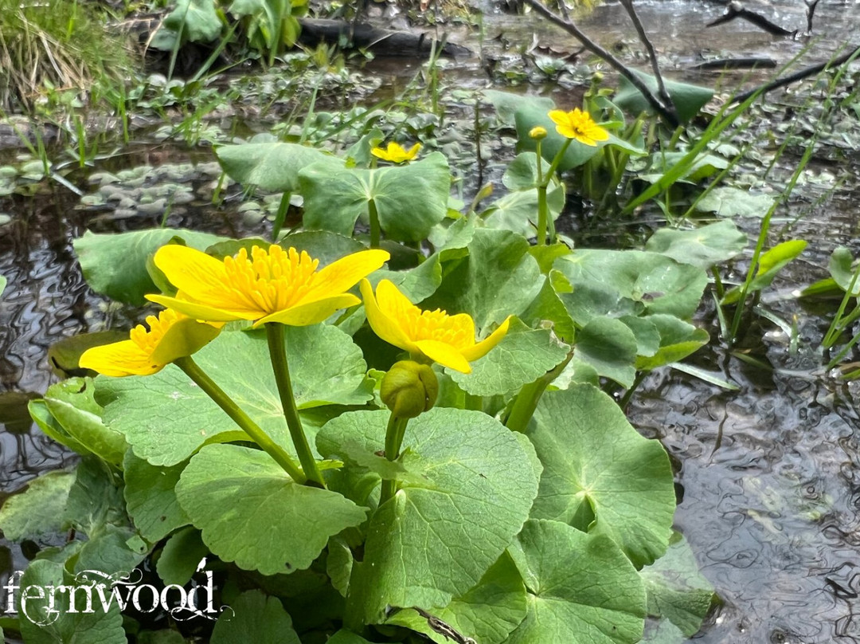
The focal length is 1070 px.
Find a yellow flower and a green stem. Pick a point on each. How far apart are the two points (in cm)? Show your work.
Yellow flower: at (261, 284), depth ≈ 17.0 cm
Green stem: at (290, 401), depth ≈ 19.3 cm
Gap across the image ≈ 2.0 cm
Depth gap = 19.3 − 17.0 = 2.3 cm
Total distance = √(gap across the image² + depth gap²) = √(2.0² + 2.3²) = 3.0 cm
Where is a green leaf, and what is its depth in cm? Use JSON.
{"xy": [245, 378], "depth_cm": 23.7}
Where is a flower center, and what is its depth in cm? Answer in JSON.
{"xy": [271, 276], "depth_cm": 17.6}
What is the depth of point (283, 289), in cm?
17.0
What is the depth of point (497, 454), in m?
0.20
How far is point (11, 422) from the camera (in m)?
0.31
